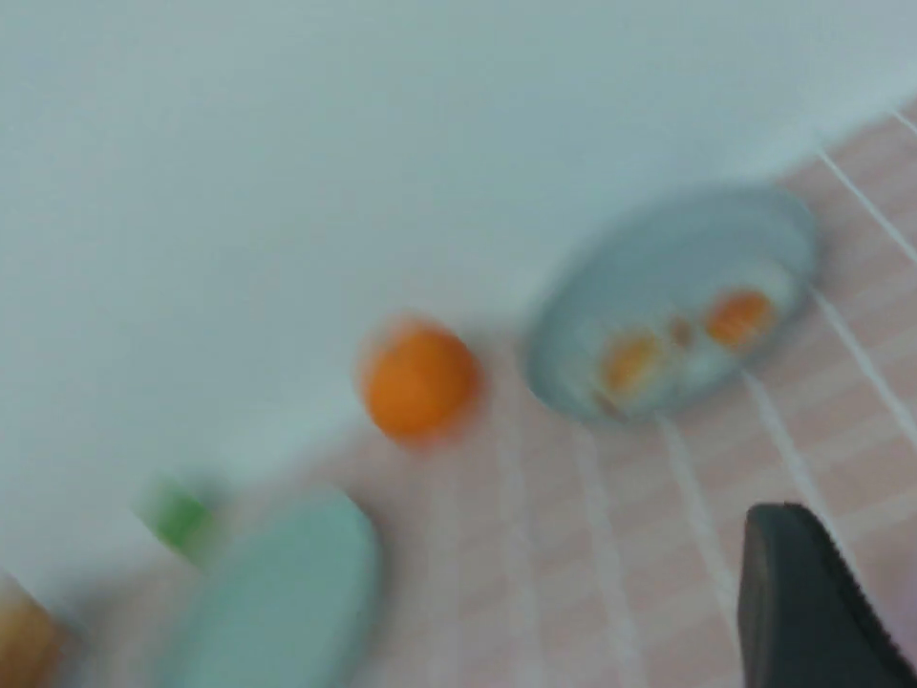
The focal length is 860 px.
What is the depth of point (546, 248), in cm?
58.1
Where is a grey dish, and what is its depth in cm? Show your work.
Position in the image: (668, 256)
Endpoints: (547, 406), (797, 199)
Size in pixels = sqrt((797 - 547)**2 + (406 - 199)**2) = 325 px
Actual size ~ 18.3 cm
Distance = focal length * actual size / size in pixels = 860 * 18.3 / 325 = 48.4 cm
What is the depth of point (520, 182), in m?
0.554
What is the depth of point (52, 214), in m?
0.557
